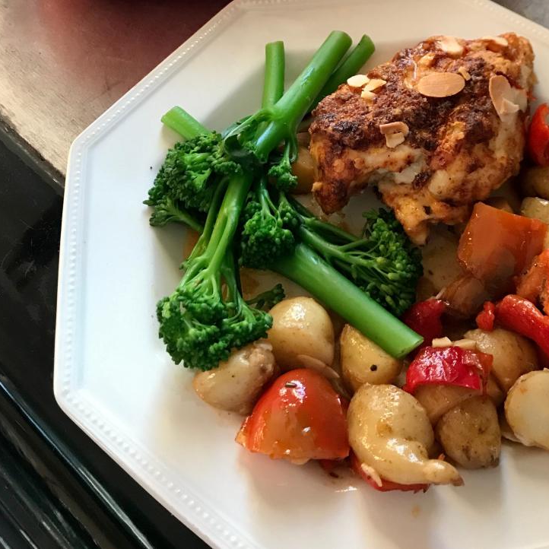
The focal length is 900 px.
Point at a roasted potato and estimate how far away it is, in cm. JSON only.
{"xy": [395, 437], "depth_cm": 33.1}
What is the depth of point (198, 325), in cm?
34.4
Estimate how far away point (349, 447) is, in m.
0.345
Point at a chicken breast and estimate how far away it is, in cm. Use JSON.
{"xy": [426, 128], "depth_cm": 37.3}
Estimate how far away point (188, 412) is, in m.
0.351
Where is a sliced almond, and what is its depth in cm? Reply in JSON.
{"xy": [441, 84], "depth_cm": 37.3}
